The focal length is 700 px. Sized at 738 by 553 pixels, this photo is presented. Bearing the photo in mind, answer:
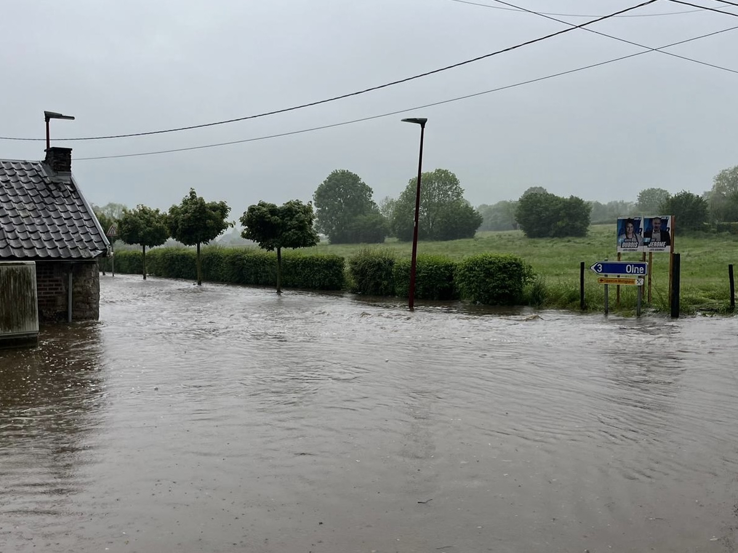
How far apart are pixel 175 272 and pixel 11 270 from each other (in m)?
36.4

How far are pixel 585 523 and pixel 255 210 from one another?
28.5 m

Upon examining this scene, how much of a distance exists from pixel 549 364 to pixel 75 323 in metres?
11.5

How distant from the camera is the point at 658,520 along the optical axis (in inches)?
194

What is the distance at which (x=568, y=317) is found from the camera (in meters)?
19.4

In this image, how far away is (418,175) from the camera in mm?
23152

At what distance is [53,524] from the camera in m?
4.78

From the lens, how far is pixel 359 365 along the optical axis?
11.6 m

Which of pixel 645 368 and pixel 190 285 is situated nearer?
pixel 645 368

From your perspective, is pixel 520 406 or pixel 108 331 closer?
pixel 520 406

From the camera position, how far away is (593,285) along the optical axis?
24527 millimetres

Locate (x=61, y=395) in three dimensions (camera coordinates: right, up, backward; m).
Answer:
(-3.99, -1.55, -9.05)

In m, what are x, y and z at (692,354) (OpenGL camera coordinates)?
(5.83, -1.40, -12.56)

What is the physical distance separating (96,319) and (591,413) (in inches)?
528

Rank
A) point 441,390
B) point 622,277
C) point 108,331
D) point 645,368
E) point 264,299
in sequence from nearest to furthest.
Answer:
point 441,390 < point 645,368 < point 108,331 < point 622,277 < point 264,299

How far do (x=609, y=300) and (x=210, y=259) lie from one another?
2852 cm

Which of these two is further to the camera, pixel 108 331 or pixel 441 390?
pixel 108 331

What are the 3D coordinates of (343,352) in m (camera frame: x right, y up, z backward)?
(-0.49, -1.42, -13.06)

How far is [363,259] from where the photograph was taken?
31.1m

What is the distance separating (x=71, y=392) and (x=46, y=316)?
8254 millimetres

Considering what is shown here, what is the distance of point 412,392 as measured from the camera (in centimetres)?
931

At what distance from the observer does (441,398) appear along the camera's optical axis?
29.3 feet

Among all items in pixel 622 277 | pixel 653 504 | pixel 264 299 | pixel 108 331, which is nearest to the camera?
pixel 653 504
